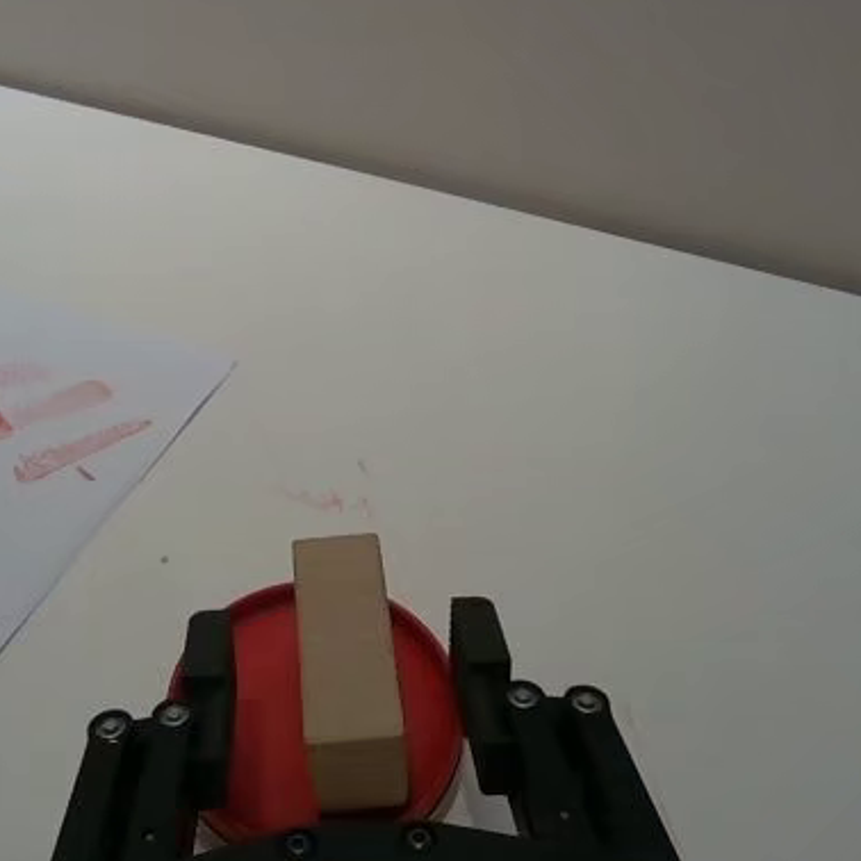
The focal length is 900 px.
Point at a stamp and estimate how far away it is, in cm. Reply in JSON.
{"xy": [347, 663], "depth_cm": 16.2}
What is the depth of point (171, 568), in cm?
24.0
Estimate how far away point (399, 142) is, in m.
0.386
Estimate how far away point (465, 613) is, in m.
0.173
